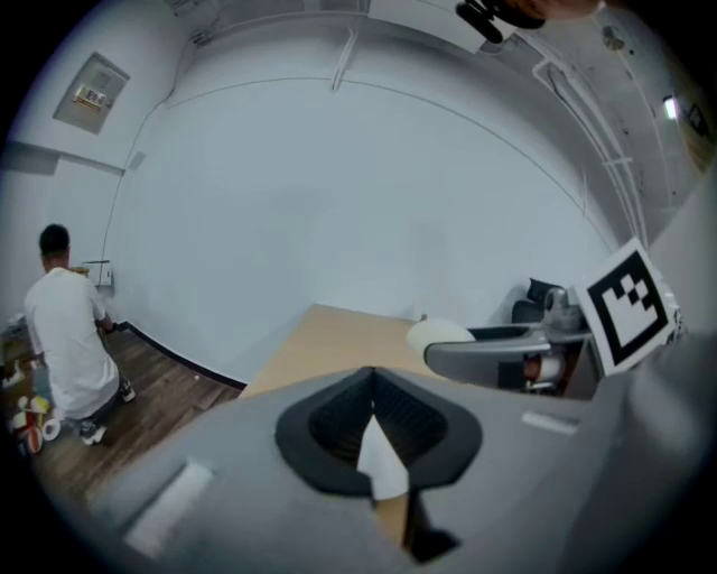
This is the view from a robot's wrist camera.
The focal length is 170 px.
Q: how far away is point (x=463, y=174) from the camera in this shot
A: Maybe 74.0 cm.
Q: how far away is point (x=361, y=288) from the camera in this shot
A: Maybe 79.6 cm.
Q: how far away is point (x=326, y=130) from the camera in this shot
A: Maybe 65.6 cm.
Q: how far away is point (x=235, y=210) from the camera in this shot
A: Maybe 67.9 cm.
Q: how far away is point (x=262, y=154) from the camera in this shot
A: Maybe 64.6 cm.
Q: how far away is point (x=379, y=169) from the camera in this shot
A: Maybe 71.1 cm.
